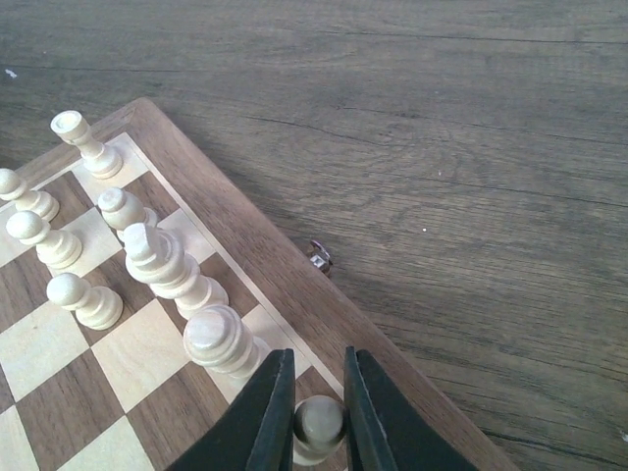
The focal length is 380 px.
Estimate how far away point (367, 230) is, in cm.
18.6
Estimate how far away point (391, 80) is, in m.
0.24
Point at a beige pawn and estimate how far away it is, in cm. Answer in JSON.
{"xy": [96, 304], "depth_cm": 14.0}
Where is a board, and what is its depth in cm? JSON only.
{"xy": [114, 397], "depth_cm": 13.4}
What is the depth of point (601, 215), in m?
0.18
